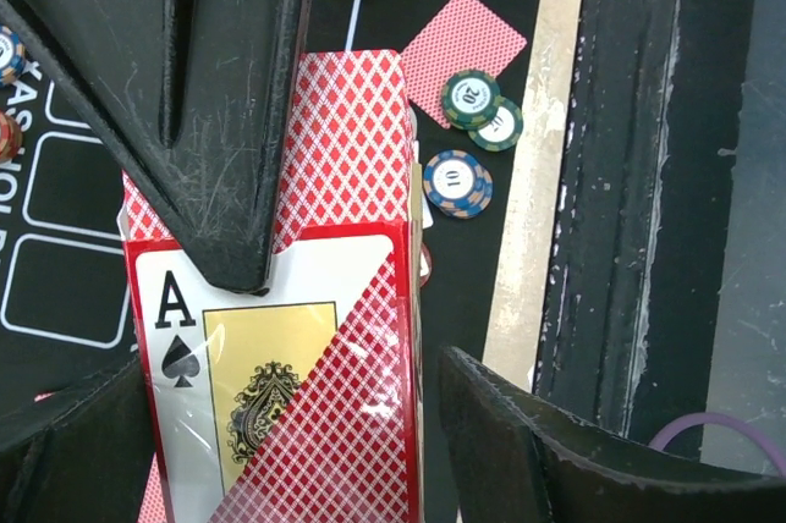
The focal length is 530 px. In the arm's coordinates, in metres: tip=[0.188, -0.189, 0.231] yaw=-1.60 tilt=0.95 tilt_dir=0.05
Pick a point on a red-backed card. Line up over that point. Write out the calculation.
Red-backed card: at (280, 369)
Spot straight below the gripper: (301, 357)
Gap right in the picture ≈ -0.001 m
Gap up in the picture ≈ -0.001 m
Picture right, in the arm's axes = (cos(yaw), sin(yaw)) = (cos(-1.60), sin(-1.60)) = (-0.029, -1.000)
Picture up, in the arm's axes = (-sin(yaw), cos(yaw)) = (1.000, -0.029)
Move = gap right * picture right + gap up * picture up = -0.001 * (-0.029, -1.000) + (-0.001) * (1.000, -0.029) = (-0.001, 0.001) m
New position = tip + move = (0.188, -0.189) + (-0.001, 0.001) = (0.187, -0.188) m
Length of the move = sqrt((-0.001)^2 + 0.001^2) = 0.001 m
Lined up before the move (within 0.02 m)? 0.001 < 0.02, so yes
